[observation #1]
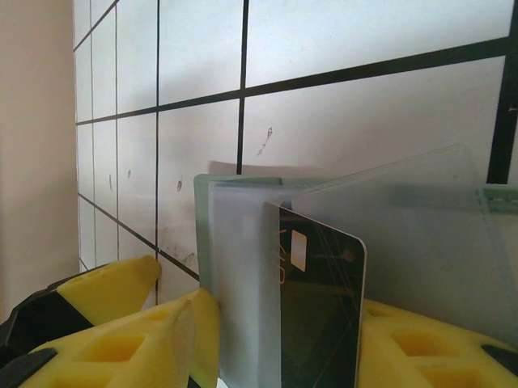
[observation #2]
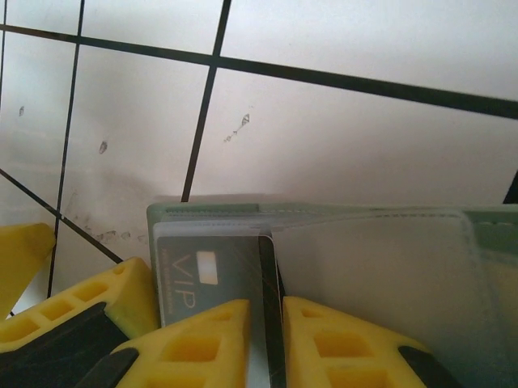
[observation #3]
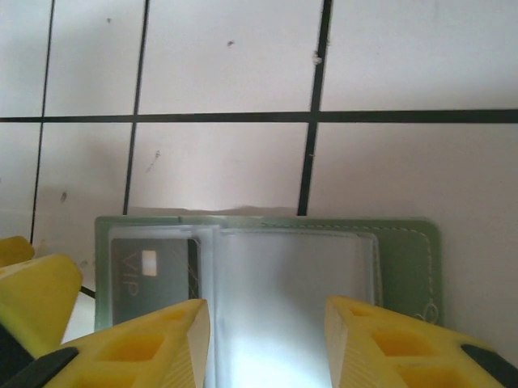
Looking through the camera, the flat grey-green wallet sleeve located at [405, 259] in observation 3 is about ten centimetres away.
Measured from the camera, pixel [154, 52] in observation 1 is twenty-two centimetres away.
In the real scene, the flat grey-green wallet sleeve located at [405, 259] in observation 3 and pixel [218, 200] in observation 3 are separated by seven centimetres, point to point.
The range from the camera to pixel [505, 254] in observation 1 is seven centimetres.
